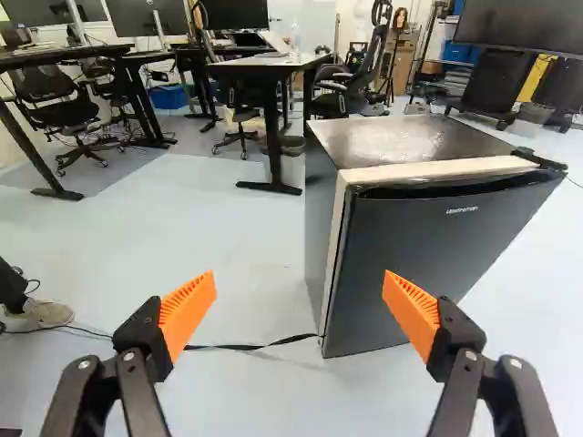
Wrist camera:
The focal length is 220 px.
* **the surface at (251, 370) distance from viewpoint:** 0.841 m
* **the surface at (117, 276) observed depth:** 1.179 m
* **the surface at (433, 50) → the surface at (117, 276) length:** 5.569 m
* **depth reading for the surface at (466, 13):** 2.993 m
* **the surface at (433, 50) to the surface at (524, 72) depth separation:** 1.089 m
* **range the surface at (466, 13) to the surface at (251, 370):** 4.983 m
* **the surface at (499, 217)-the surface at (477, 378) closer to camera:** the surface at (477, 378)
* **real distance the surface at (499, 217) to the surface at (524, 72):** 4.011 m
